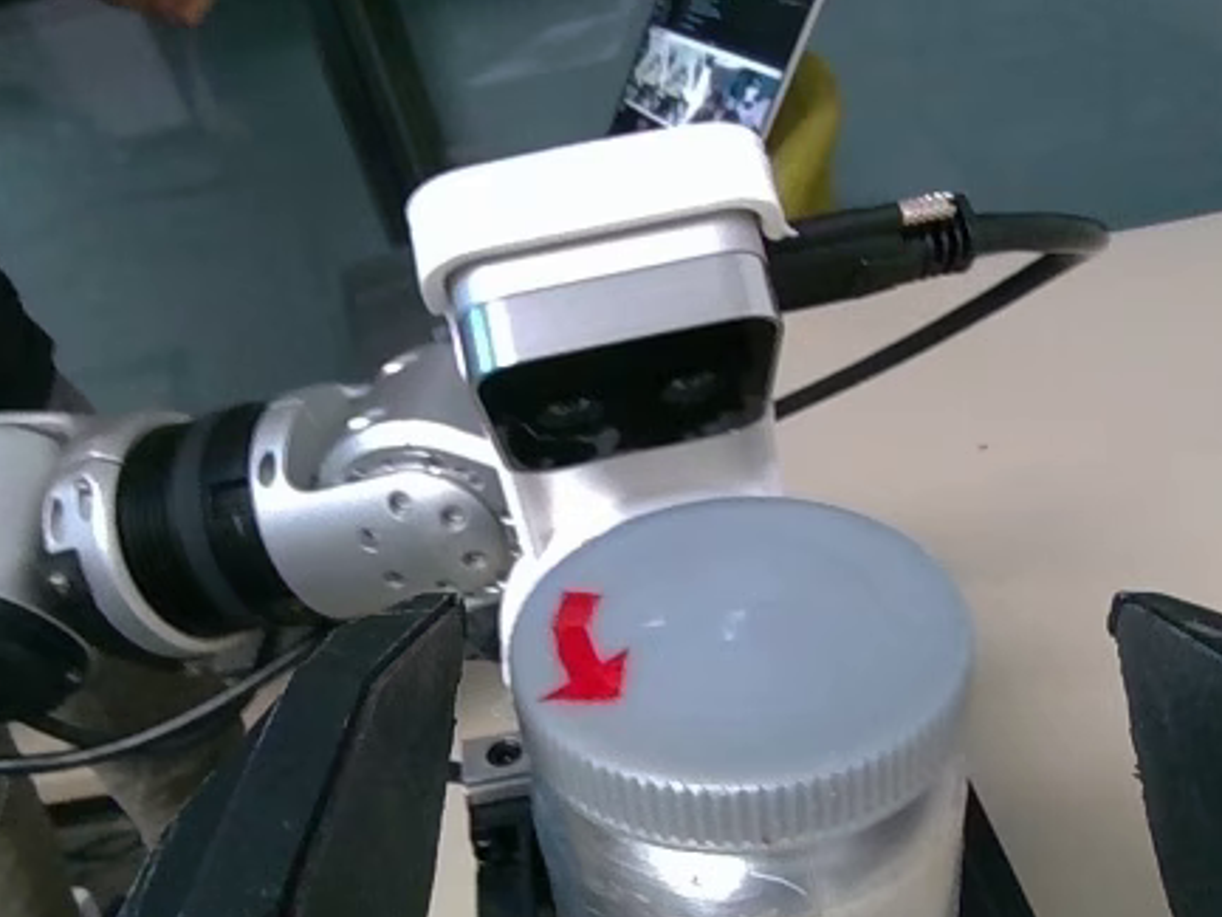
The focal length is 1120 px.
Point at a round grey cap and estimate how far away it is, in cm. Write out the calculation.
Position in the image: (737, 670)
Edges: (512, 672), (969, 672)
Size in the image = 969 - 512 = 457 px
True size: about 4.9 cm
Depth = focal length * true size / size in the image = 1120 * 4.9 / 457 = 12.0 cm
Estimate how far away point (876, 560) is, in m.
0.133
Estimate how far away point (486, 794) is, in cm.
17.9
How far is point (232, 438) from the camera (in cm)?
27.8
